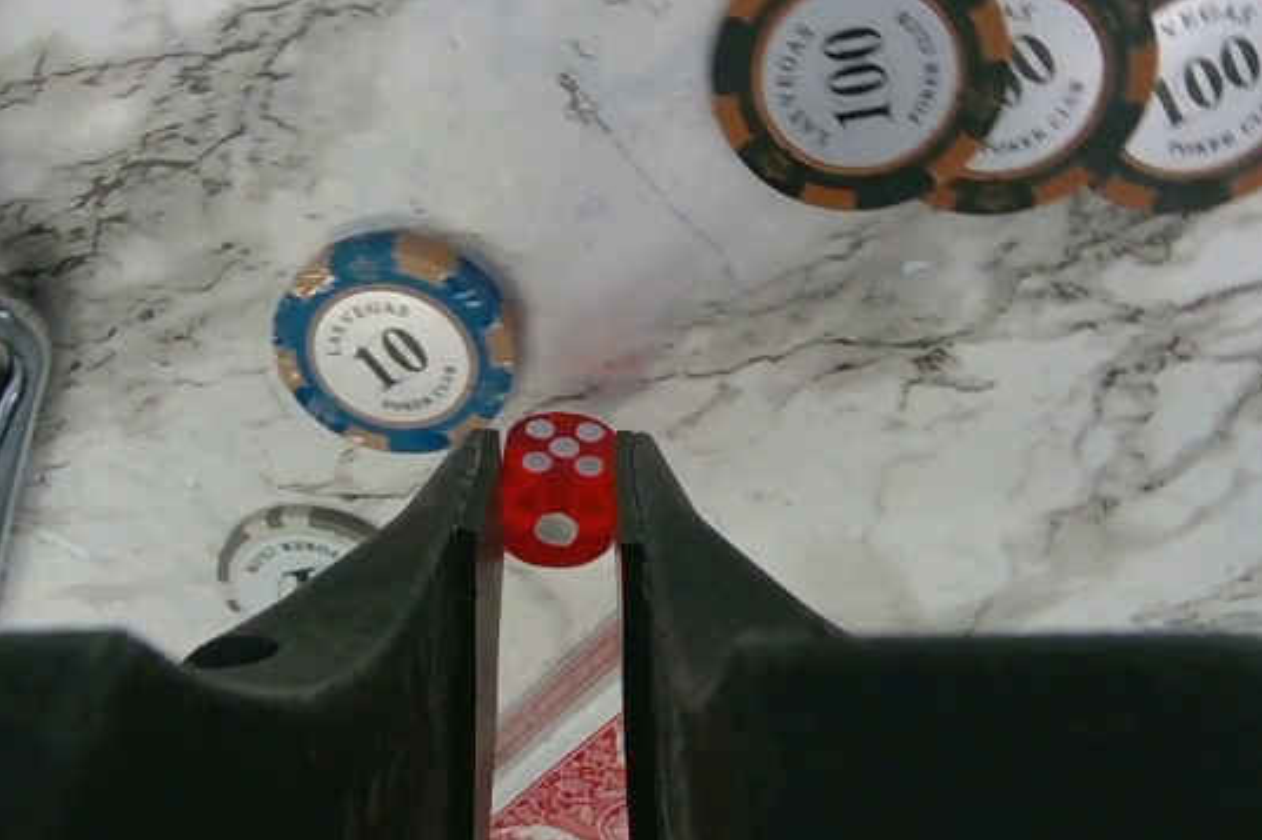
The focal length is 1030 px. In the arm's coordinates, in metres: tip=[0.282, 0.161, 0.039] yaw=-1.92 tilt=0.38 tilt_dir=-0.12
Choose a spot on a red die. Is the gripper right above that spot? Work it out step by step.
Red die: at (559, 460)
Spot straight below the gripper: (568, 452)
Gap right in the picture ~ 0.000 m
Gap up in the picture ~ 0.000 m
Picture right, in the arm's axes = (cos(yaw), sin(yaw)) = (cos(-1.92), sin(-1.92)) = (-0.342, -0.940)
Picture up, in the arm's axes = (-sin(yaw), cos(yaw)) = (0.940, -0.342)
Move = gap right * picture right + gap up * picture up = 0.000 * (-0.342, -0.940) + 0.000 * (0.940, -0.342) = (0.000, 0.000) m
Goal = tip + move = (0.282, 0.161) + (0.000, 0.000) = (0.282, 0.161) m
Distance to move = sqrt(0.000**2 + 0.000**2) = 0.000 m
Lined up (within 0.02 m)? 0.000 < 0.02, so yes
